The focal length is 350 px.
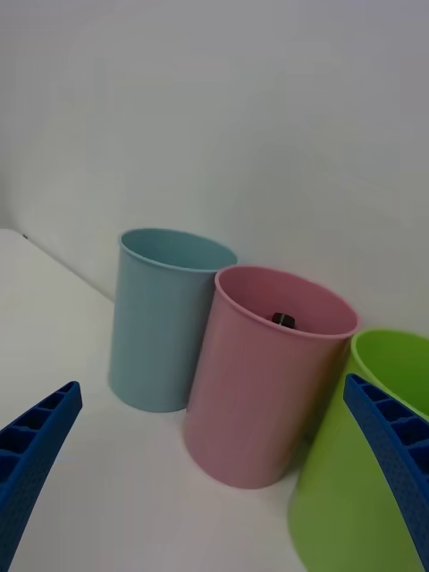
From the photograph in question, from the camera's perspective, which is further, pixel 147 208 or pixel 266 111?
pixel 147 208

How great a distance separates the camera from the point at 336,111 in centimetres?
41.2

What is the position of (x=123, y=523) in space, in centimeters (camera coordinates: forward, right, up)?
(35.4, -8.9, -23.9)

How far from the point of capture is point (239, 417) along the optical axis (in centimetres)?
38.3

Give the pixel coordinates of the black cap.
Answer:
(284, 319)

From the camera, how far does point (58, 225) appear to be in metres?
0.857

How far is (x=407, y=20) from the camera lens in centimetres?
35.5

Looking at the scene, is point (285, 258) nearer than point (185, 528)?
No

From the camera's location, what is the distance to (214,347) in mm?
390

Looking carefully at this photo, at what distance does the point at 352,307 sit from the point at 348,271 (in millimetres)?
46

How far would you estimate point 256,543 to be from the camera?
14.29 inches

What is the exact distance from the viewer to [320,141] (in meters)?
0.430

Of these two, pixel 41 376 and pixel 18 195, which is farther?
pixel 18 195

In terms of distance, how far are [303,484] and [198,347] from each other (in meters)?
0.200

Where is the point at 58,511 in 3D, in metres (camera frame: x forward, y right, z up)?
(0.350, -0.154, -0.225)

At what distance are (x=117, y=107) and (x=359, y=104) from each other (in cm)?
44.1

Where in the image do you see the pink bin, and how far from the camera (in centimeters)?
(267, 394), 36.3 centimeters

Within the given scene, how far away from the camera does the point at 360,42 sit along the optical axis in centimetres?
38.3

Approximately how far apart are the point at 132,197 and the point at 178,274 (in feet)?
1.040
